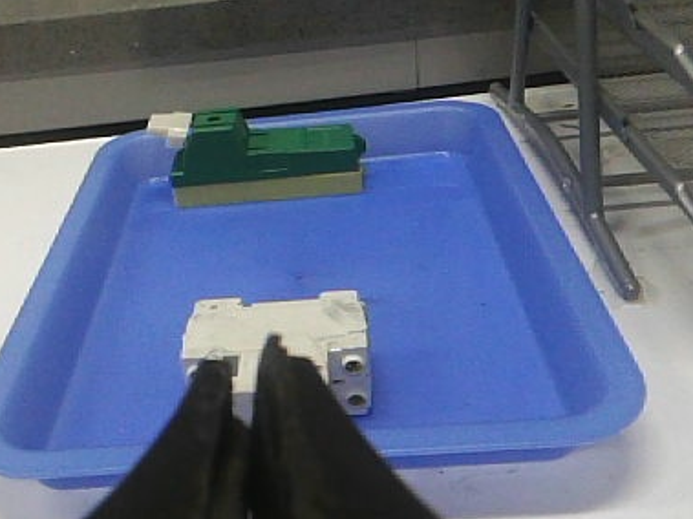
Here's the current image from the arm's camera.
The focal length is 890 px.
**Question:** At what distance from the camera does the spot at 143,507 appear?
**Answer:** Looks like 8.0 cm.

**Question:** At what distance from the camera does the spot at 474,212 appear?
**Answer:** Looks like 51.8 cm.

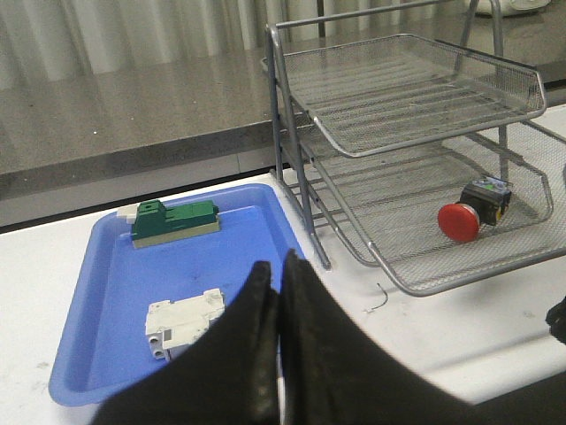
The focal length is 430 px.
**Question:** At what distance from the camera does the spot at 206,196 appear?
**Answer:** Looks like 64.5 cm.

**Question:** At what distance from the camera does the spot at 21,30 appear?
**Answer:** Looks like 108.5 cm.

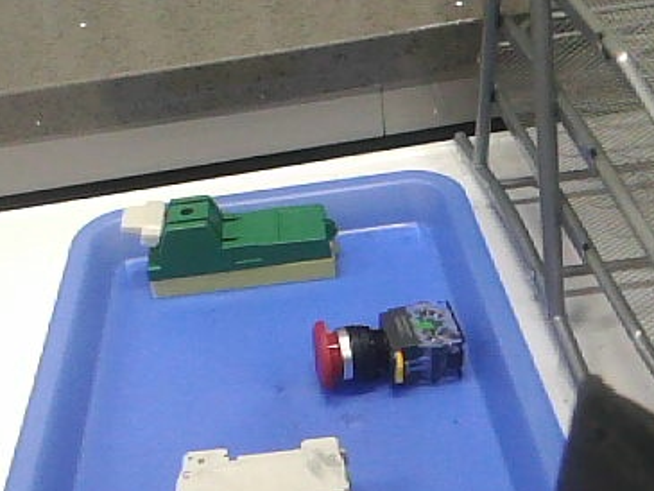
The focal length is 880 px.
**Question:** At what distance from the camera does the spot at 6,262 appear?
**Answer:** Looks like 60.6 cm.

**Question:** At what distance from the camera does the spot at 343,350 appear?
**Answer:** Looks like 45.9 cm.

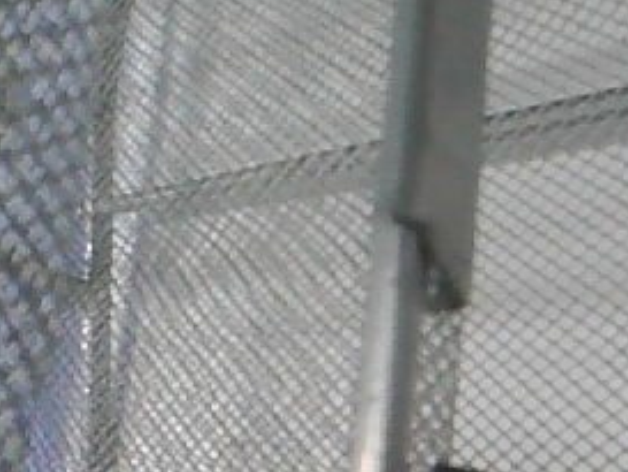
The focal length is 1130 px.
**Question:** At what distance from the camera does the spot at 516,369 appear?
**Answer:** Looks like 25.6 cm.

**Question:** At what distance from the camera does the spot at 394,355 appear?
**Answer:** Looks like 10.7 cm.

